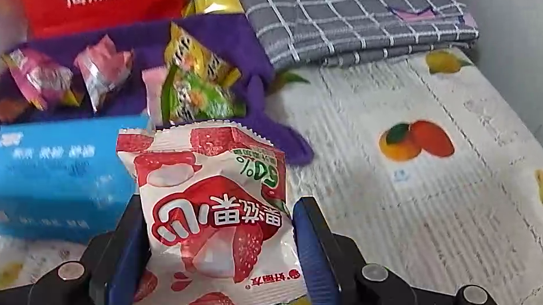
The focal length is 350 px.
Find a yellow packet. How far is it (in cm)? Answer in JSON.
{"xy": [186, 52], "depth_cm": 35.8}
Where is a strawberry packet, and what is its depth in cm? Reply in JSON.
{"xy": [211, 181], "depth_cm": 10.7}
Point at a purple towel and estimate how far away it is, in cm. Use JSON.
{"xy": [227, 36], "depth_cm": 43.5}
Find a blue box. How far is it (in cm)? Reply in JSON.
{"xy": [49, 181], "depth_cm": 23.1}
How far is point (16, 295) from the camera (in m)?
0.07
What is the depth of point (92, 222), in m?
0.23
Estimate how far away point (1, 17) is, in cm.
42.8
